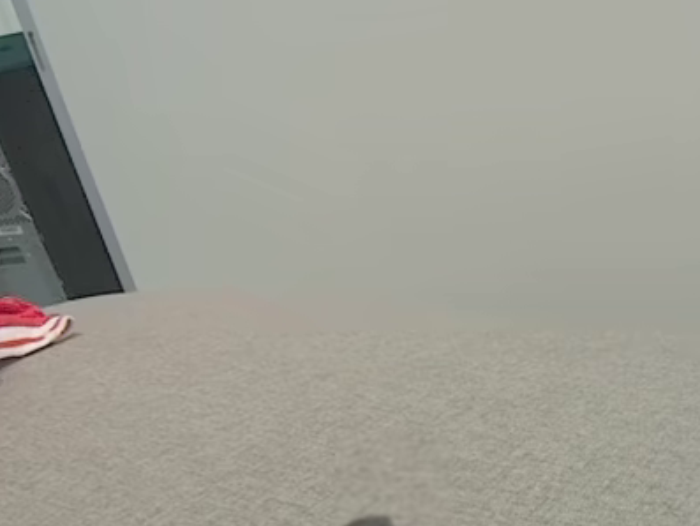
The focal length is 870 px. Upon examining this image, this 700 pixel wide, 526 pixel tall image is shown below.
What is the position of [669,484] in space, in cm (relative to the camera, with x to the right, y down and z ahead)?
(8.0, 5.5, 20.7)

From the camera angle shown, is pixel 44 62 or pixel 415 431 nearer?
pixel 415 431

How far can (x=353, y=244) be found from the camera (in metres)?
0.809

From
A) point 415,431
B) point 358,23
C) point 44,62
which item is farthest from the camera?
point 44,62

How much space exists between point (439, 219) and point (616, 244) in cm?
15.9

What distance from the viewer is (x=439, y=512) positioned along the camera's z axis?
21.9cm

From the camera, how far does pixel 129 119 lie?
3.105ft

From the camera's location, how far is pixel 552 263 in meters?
0.677

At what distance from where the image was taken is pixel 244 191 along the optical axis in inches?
34.58

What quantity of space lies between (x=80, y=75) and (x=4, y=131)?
670 mm

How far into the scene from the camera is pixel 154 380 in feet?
1.241

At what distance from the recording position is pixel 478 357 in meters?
0.333

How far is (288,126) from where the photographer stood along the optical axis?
0.812m

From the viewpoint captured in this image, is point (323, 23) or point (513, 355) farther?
point (323, 23)

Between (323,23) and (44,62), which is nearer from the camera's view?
(323,23)

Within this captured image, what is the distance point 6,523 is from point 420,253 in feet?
1.707

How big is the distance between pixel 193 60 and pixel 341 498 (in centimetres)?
67.2

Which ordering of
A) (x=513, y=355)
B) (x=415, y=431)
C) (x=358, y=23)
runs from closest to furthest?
1. (x=415, y=431)
2. (x=513, y=355)
3. (x=358, y=23)

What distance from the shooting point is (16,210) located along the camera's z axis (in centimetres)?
159.9

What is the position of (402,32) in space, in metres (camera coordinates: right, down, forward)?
(0.043, -0.167, 0.704)

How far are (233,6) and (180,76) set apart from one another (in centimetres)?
10.1

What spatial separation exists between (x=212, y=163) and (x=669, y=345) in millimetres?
633

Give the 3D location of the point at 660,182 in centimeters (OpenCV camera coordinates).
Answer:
(21.2, -5.9, 59.8)
